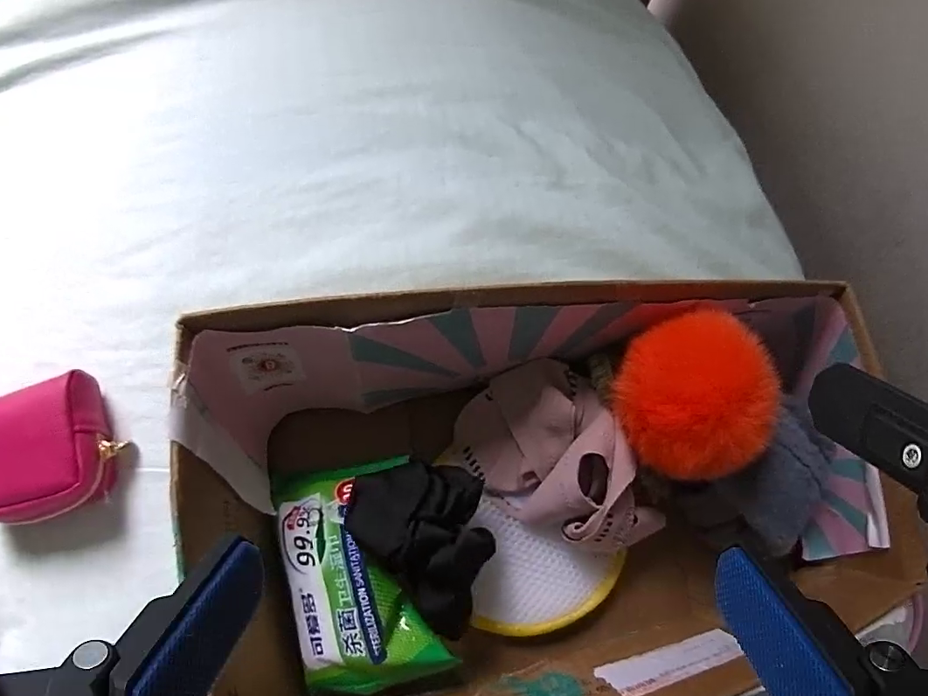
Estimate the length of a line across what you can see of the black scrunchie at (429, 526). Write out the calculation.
True size ≈ 5.2 cm
Edge pixels: (389, 573), (483, 490)
Size in pixels = sqrt((483 - 389)^2 + (573 - 490)^2) = 125 px
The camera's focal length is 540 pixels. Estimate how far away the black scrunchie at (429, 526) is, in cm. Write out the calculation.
Distance = focal length * true size / size in pixels = 540 * 5.2 / 125 = 22.5 cm
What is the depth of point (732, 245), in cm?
34.1
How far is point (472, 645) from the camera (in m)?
0.238
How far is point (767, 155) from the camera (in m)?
0.516
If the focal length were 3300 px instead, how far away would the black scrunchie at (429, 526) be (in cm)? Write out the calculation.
Distance = focal length * true size / size in pixels = 3300 * 5.2 / 125 = 137.3 cm
